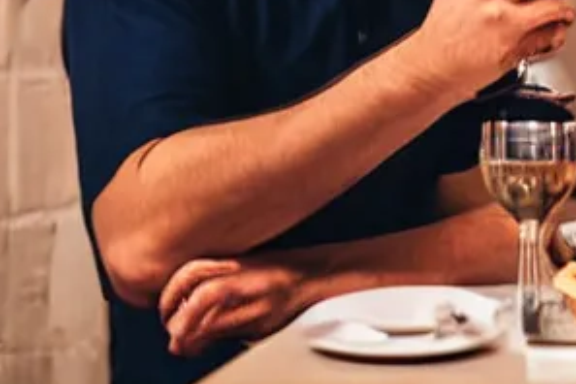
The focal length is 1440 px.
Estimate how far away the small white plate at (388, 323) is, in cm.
115.5
